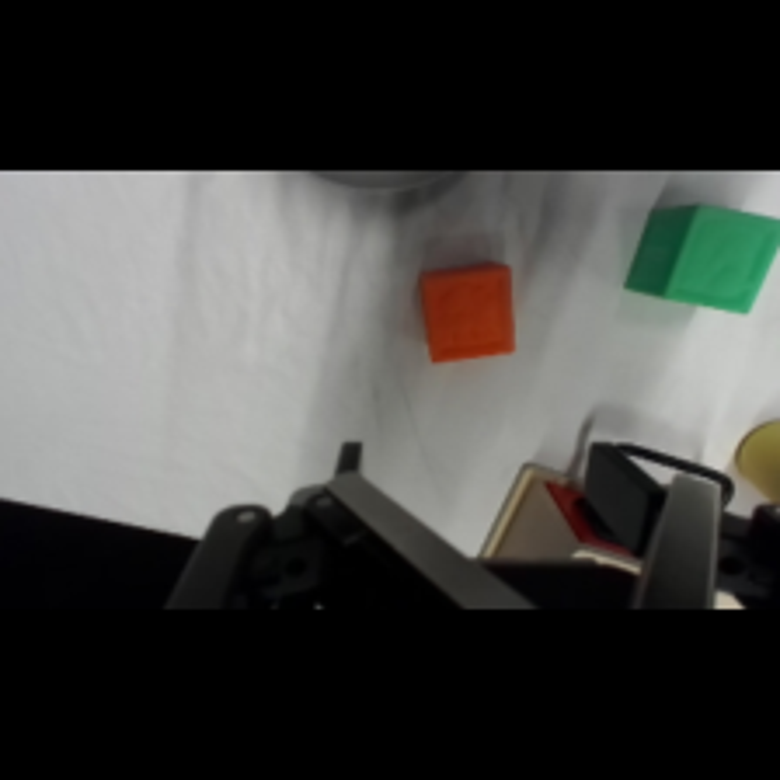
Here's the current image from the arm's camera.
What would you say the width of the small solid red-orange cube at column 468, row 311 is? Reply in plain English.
0.053 meters or so.
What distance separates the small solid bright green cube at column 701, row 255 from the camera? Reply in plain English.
The small solid bright green cube at column 701, row 255 sits about 0.254 meters away.
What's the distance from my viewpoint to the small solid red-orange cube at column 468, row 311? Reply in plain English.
It's about 0.271 meters away.
